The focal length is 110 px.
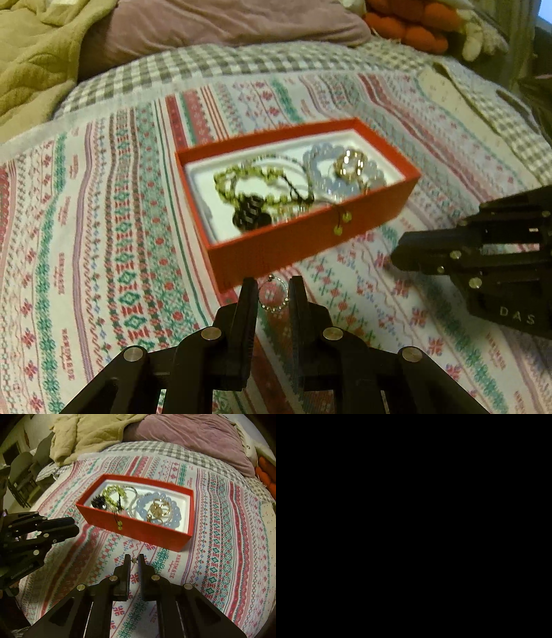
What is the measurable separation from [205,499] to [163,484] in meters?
0.119

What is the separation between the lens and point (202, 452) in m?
0.344

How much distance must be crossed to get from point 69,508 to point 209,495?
0.348 metres

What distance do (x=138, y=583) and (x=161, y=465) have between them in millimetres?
297

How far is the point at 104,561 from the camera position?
0.154 meters

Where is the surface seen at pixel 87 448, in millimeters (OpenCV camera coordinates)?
(-267, -460, 412)

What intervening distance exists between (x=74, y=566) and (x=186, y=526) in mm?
188

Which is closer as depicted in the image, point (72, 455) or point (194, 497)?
point (194, 497)

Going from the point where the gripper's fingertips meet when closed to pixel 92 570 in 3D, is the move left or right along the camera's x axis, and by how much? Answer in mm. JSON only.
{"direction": "left", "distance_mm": 68}

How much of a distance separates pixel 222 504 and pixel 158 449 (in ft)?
0.969

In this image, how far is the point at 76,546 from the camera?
0.566ft

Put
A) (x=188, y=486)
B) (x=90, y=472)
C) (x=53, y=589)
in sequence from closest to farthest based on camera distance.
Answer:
(x=53, y=589) < (x=188, y=486) < (x=90, y=472)

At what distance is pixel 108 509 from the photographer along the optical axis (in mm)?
161

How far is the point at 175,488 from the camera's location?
164 millimetres

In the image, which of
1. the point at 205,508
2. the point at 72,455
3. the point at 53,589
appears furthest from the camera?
the point at 72,455

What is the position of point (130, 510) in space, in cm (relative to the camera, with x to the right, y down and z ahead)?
(-0.7, -2.9, 15.4)

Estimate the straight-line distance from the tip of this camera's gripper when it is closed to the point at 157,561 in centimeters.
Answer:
3.8

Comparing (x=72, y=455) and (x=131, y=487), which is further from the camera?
(x=72, y=455)

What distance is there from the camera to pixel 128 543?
0.167 meters

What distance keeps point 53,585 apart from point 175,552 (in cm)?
22.2

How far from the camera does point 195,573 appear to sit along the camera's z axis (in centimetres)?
13.1

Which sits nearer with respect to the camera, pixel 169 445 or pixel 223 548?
pixel 223 548

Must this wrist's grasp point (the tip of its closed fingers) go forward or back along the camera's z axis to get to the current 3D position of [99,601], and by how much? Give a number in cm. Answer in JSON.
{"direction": "back", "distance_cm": 7.6}

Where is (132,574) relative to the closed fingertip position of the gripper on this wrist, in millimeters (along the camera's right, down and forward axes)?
(-5, 26, 13)

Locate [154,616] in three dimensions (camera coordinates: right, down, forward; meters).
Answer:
(0.027, 0.116, 0.106)

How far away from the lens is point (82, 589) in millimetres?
61

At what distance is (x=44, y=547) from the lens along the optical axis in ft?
0.284
